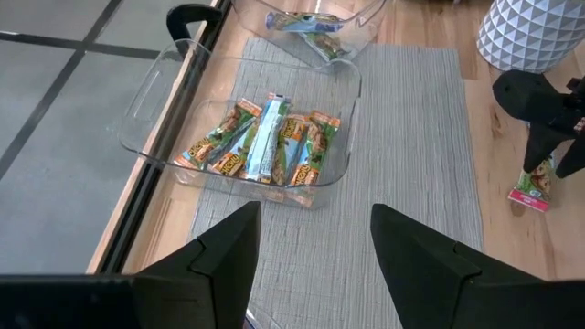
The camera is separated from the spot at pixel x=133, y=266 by 36.2 centimetres.
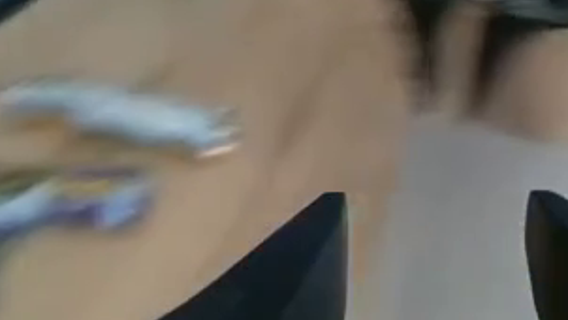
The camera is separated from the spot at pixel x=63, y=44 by 44.8 centimetres.
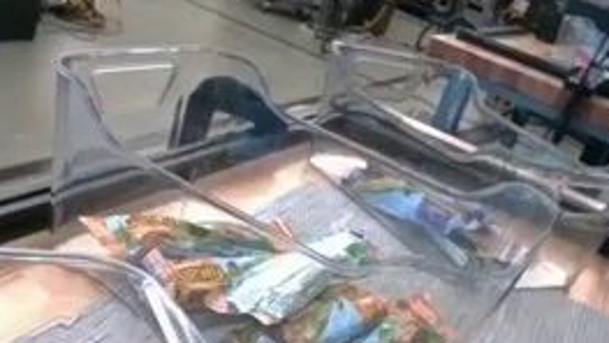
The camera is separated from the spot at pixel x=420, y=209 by 62.5 centimetres.
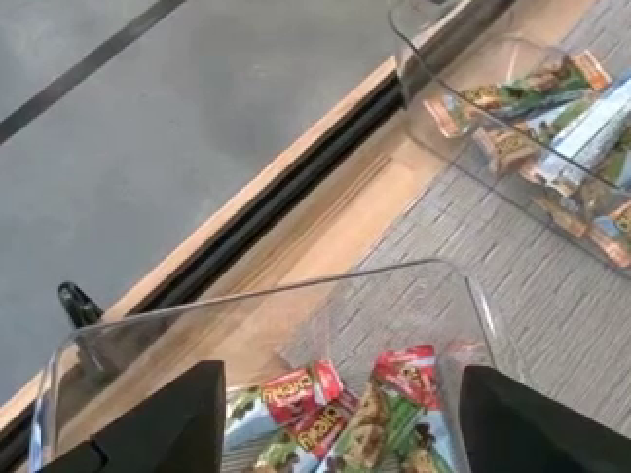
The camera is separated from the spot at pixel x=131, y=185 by 167.1 centimetres.
